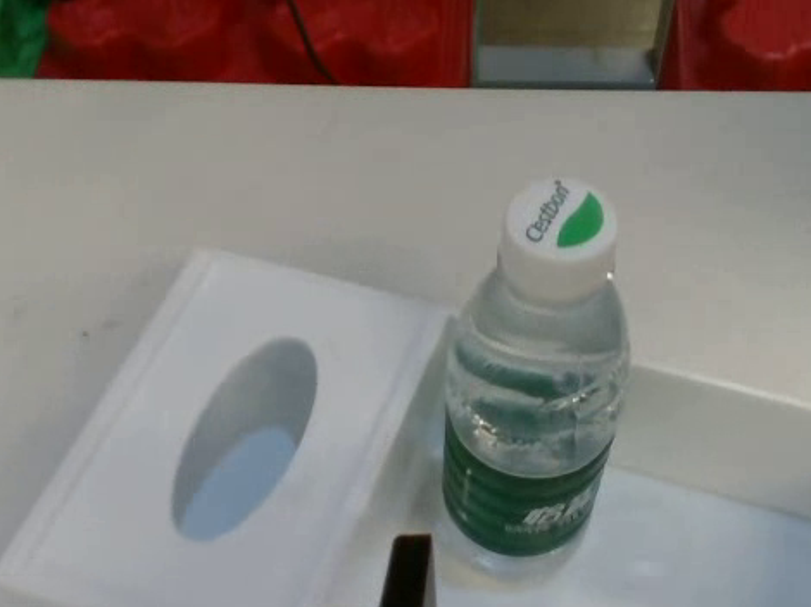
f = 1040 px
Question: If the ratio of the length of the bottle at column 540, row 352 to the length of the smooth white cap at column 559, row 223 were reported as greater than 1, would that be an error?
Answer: No

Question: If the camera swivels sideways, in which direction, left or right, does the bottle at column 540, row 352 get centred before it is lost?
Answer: Right

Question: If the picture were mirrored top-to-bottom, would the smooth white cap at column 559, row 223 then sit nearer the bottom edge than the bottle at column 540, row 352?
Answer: Yes

